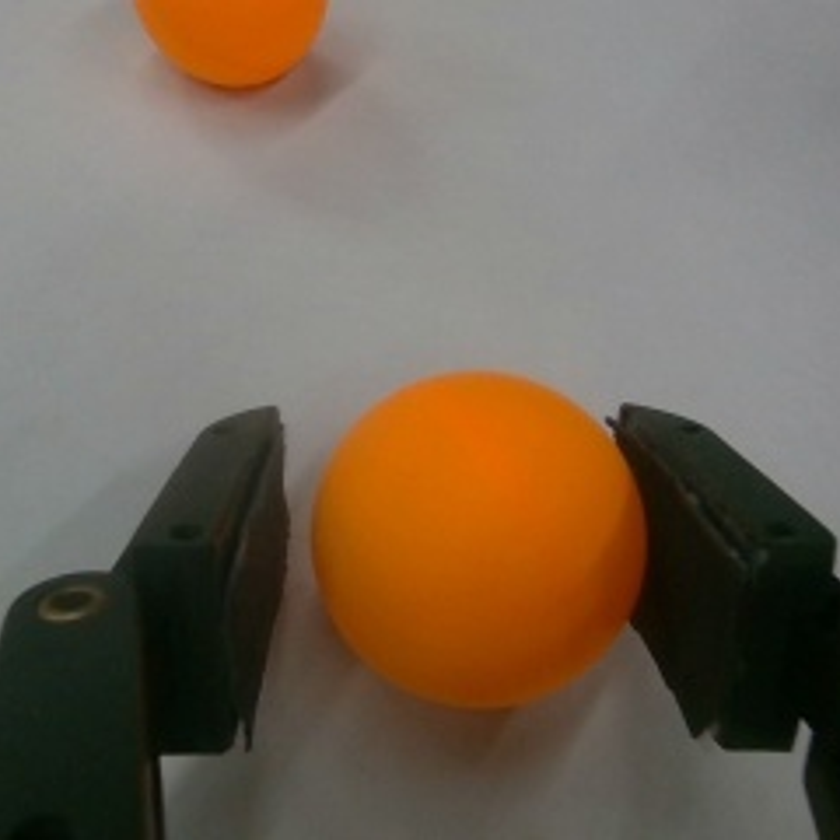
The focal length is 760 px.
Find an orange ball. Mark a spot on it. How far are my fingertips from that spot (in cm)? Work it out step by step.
Where the fingertips would meet: at (439, 470), depth ≈ 11.4 cm
Orange ball: at (481, 533), depth ≈ 6.7 cm
Forward = object depth - fingertip depth = 6.7 - 11.4 = -4.7 cm
Right of the fingertips ≈ 0.0 cm
Down from the fingertips ≈ 0.3 cm
Total distance = √(forward² + right² + down²) = √((-4.7)² + 0.0² + 0.3²) = 4.7 cm
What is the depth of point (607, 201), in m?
0.16
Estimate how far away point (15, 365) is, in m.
0.12
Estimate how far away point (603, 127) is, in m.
0.17
